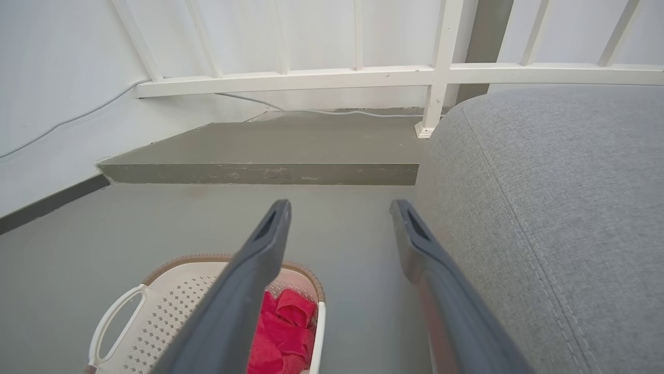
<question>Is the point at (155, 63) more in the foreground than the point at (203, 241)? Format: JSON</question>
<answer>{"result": false}</answer>
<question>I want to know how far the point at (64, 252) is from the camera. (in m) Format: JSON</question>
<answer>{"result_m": 0.617}</answer>
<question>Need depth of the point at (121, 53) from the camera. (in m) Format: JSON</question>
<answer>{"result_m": 0.674}</answer>
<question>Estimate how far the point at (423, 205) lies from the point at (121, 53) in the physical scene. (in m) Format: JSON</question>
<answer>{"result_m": 0.868}</answer>
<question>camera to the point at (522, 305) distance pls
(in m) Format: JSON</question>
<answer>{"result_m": 0.165}</answer>
